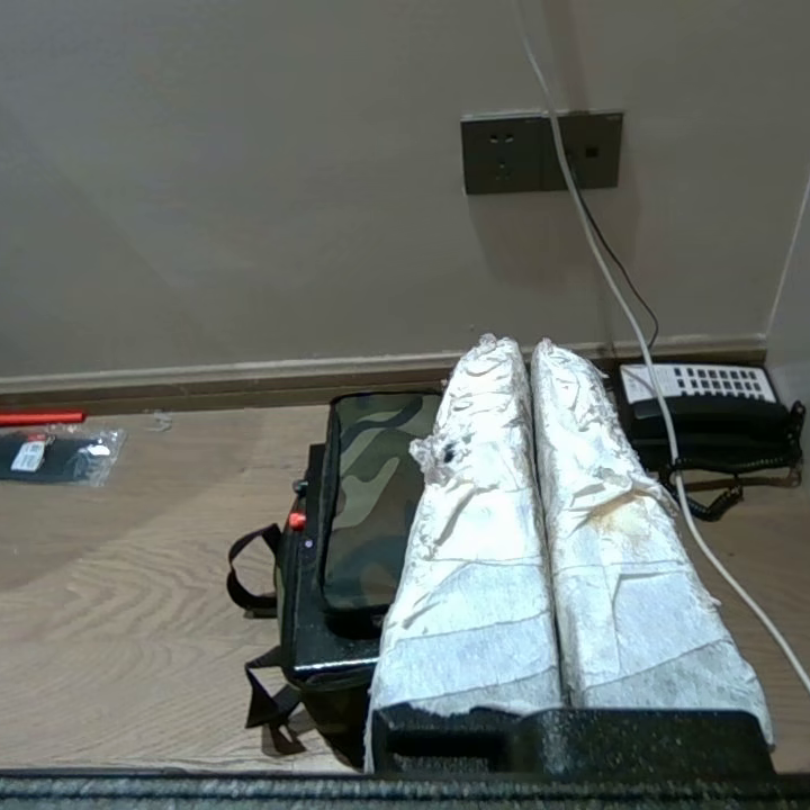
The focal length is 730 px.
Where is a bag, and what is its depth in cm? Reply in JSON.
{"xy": [338, 547], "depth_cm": 67.9}
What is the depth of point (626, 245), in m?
0.904
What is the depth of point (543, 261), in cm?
91.8
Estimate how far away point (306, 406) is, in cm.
107.6
